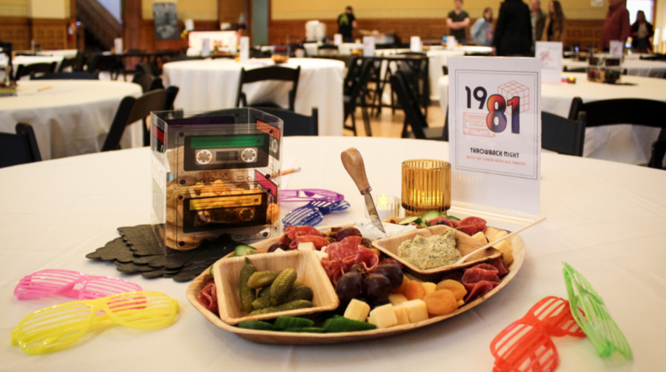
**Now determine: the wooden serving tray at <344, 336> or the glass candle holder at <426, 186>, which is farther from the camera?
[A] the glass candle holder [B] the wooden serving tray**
A

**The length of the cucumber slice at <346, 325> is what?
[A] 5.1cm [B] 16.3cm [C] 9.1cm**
A

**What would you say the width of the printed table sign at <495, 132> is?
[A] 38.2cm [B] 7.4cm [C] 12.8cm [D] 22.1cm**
C

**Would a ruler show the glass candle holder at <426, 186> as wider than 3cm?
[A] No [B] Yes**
B

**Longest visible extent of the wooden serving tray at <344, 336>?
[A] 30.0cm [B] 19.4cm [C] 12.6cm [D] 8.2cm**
A

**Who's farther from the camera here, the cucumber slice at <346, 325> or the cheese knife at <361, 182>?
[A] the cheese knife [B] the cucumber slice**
A

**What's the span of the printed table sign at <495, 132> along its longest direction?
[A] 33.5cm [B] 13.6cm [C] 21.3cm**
C

